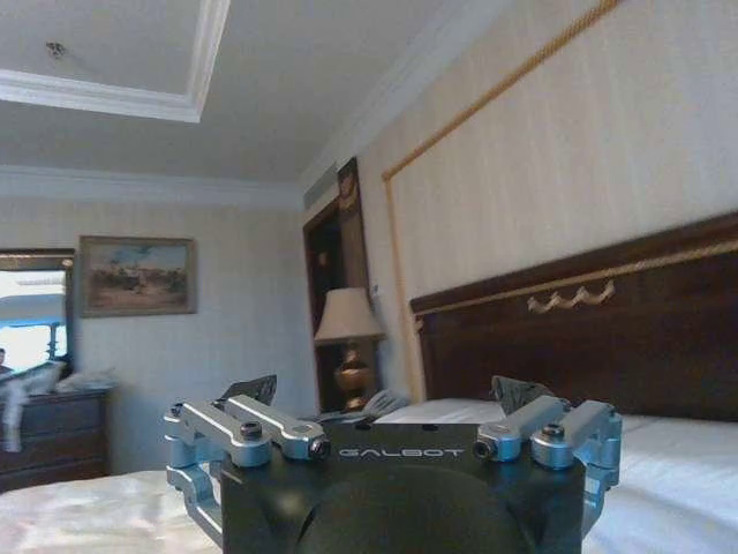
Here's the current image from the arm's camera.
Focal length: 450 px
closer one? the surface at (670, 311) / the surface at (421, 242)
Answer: The surface at (670, 311).
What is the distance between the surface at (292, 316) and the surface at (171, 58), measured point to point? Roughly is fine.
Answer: 2.2 m.
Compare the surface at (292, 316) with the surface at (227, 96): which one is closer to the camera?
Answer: The surface at (227, 96).
